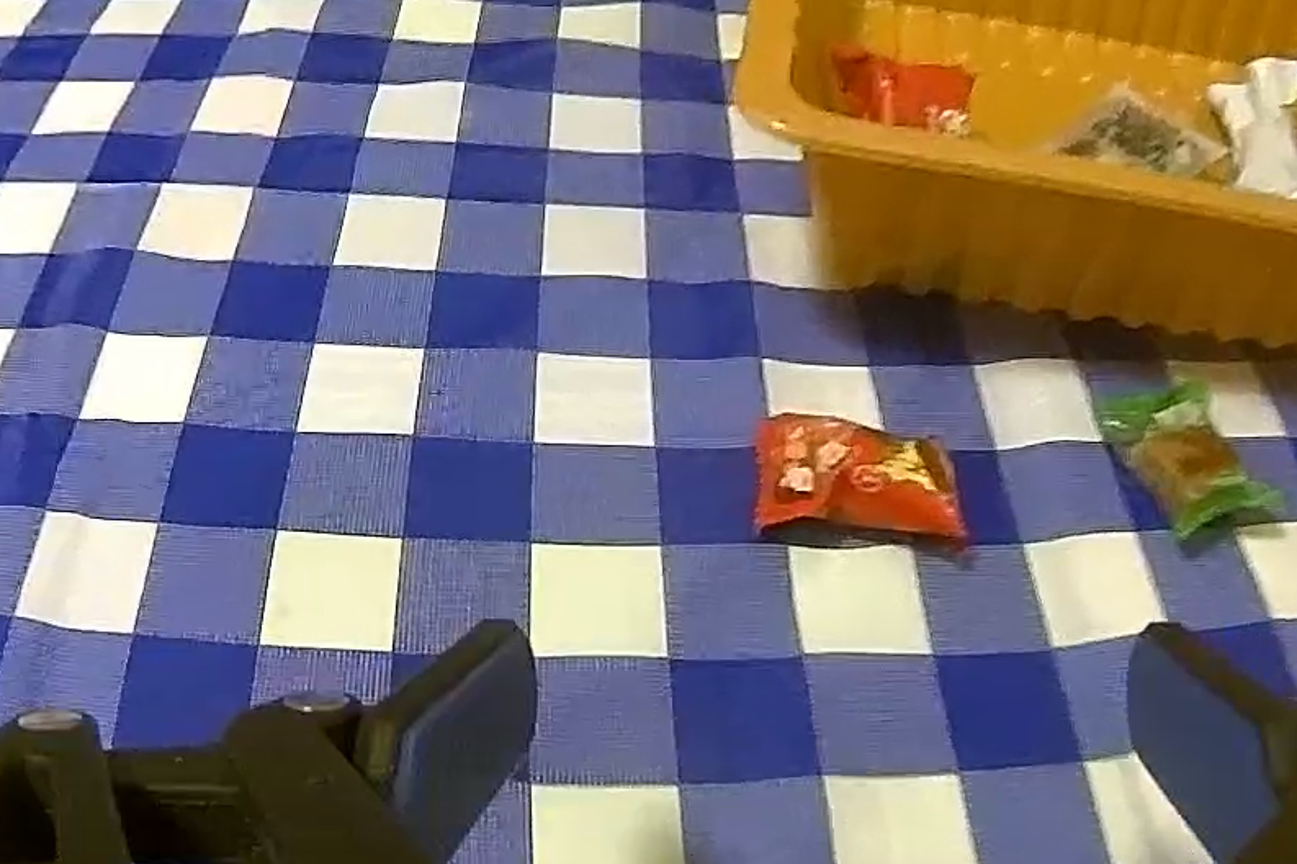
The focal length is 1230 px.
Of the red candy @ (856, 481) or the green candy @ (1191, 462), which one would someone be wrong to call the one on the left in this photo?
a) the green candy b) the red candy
a)
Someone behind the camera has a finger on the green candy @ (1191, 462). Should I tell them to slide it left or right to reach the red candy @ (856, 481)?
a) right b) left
b)
